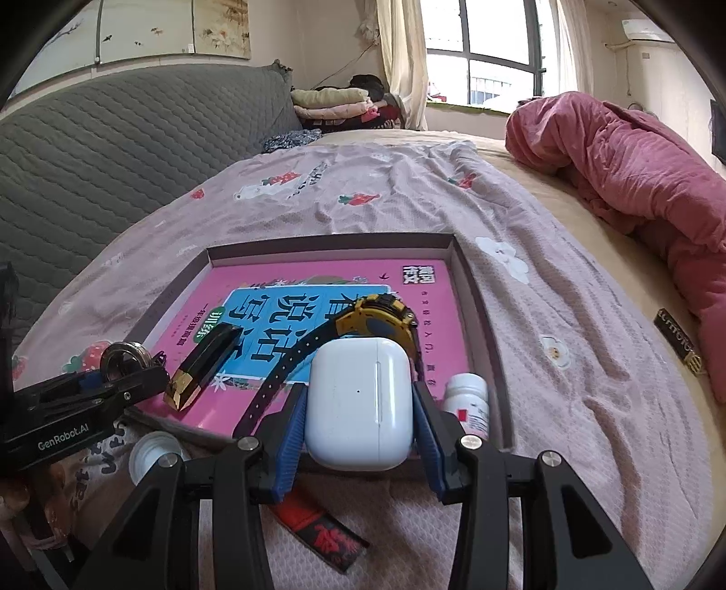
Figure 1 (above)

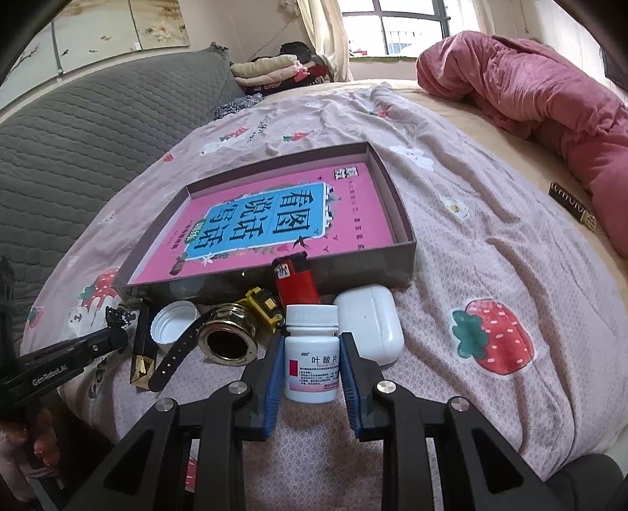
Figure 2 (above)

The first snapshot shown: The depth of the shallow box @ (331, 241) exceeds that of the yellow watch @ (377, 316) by eleven centimetres.
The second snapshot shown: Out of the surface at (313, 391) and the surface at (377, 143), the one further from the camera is the surface at (377, 143).
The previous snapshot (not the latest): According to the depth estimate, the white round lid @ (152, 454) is fourteen centimetres from the camera.
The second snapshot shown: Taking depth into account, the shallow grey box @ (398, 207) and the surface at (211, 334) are eighteen centimetres apart.
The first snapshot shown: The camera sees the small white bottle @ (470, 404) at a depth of thirteen centimetres.
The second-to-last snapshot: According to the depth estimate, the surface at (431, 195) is forty-six centimetres from the camera.
